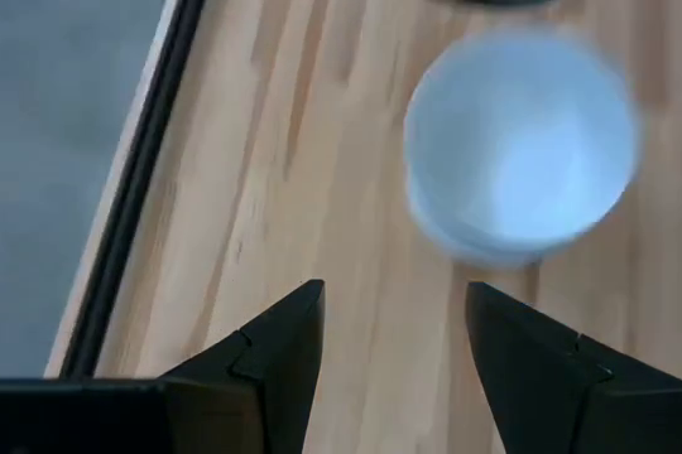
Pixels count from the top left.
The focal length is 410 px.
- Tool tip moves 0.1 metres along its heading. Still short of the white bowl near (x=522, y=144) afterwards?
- yep
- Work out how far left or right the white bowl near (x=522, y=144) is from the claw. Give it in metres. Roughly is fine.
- 0.12 metres to the right
